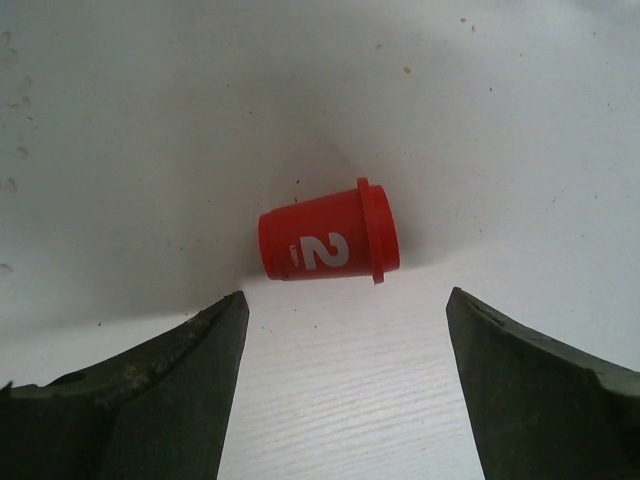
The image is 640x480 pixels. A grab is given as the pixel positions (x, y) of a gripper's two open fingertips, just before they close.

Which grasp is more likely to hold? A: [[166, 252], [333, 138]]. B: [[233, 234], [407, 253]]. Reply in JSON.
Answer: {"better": "B", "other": "slips"}

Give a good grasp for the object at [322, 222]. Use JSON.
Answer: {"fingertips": [[241, 286], [405, 181]]}

